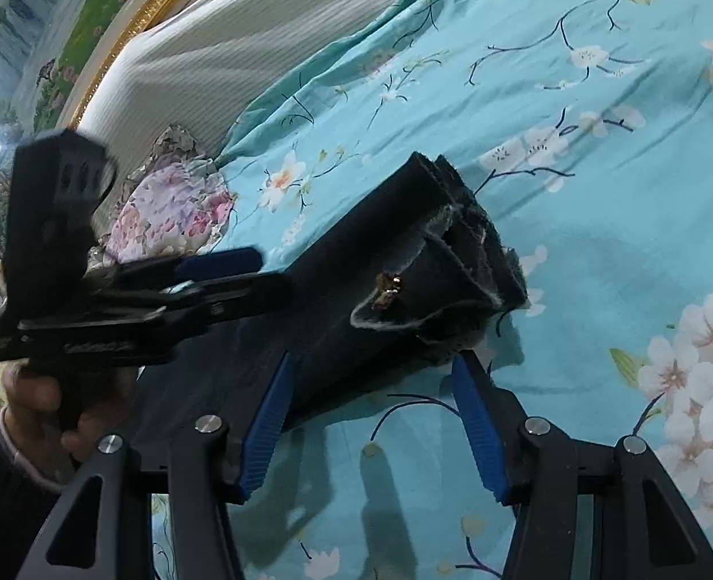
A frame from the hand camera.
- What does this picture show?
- Two black grippers with blue pads, one of them held by a hand, are positioned around a folded dark cloth on blue floral bedding.
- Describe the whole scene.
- A folded piece of dark, denim-like fabric with frayed edges lies on a light blue sheet printed with white blossoms and dark branches. A hand on the left holds a black gripper with blue pads over the fabric, and another gripper's black and blue jaws reach in from the bottom. Behind them are a pink and purple floral cushion, a white ribbed cover and part of a picture with a gold-coloured frame.
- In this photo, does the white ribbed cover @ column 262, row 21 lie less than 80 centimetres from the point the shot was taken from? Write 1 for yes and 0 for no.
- 1
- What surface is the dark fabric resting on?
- A light blue floral sheet
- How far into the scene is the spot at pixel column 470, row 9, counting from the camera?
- 36.0 centimetres
